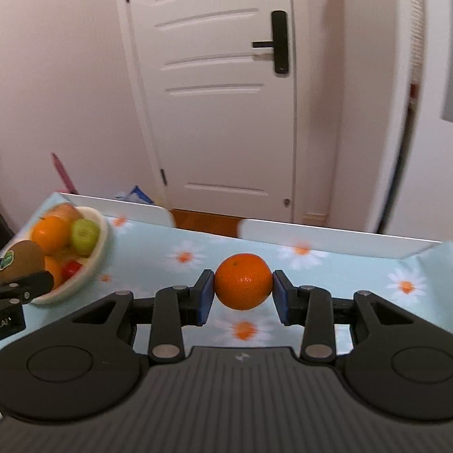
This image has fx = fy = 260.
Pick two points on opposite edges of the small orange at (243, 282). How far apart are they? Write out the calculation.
True size ≈ 3.1 cm
Edge pixels: (243, 253), (243, 310)
Size in pixels = 310 − 253 = 57 px
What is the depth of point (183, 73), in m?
1.073
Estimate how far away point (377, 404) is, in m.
0.036
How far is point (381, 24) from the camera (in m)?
0.249
